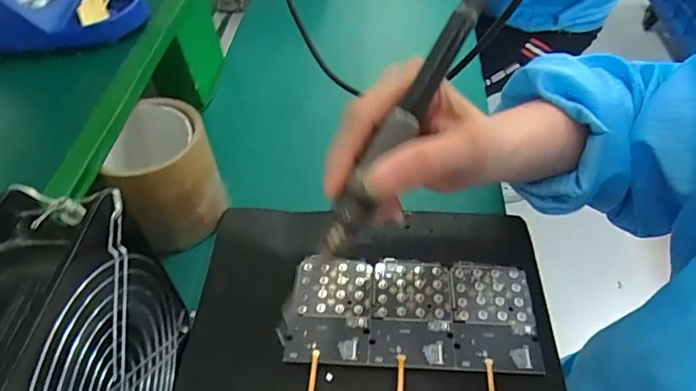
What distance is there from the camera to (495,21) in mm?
274

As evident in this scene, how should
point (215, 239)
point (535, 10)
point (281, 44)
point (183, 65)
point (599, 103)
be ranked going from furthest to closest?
point (535, 10), point (281, 44), point (183, 65), point (215, 239), point (599, 103)

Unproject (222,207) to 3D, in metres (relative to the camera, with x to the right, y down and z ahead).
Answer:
(-0.108, 0.011, 0.404)

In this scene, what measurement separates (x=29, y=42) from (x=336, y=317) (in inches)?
12.53

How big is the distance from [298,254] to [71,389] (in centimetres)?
18.1

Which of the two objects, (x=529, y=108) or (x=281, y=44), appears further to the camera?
(x=281, y=44)

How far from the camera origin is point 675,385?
0.26 metres

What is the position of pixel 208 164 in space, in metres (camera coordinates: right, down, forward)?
(-0.107, -0.024, 0.363)

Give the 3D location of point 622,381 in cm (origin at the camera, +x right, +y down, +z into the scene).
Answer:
(17.9, 12.1, 30.7)

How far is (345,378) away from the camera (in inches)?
11.84

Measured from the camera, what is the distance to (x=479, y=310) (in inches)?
12.75

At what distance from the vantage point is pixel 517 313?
32.2cm

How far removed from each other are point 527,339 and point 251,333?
0.18m

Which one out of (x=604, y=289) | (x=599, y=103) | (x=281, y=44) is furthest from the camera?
(x=604, y=289)

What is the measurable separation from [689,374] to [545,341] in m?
0.08

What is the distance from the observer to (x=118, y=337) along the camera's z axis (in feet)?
0.78

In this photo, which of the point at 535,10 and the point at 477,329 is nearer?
the point at 477,329

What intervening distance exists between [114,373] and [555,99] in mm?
312

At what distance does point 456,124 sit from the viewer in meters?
0.23

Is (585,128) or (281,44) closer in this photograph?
(585,128)

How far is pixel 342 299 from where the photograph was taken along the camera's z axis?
33.3 cm

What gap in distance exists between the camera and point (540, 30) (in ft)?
2.77

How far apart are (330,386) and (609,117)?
0.25 metres
